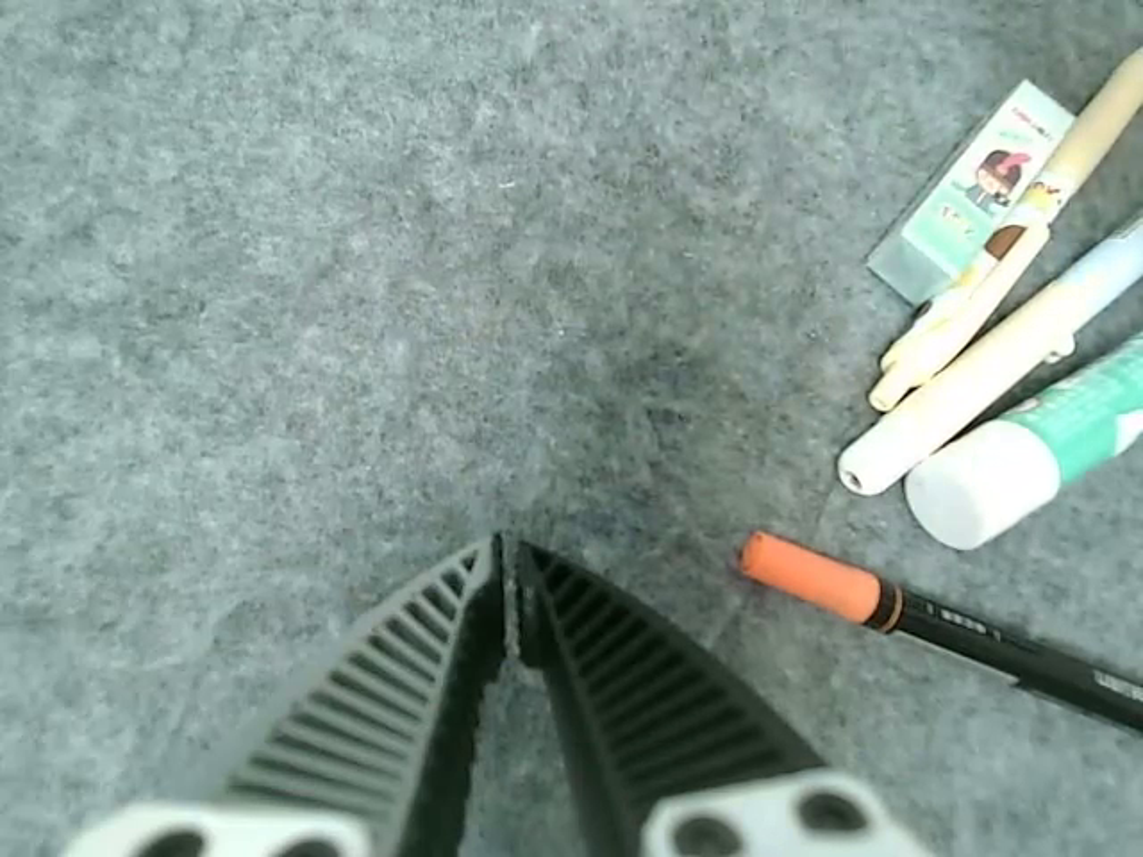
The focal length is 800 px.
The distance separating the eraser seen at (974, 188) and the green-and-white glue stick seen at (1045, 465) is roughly 0.066 metres.
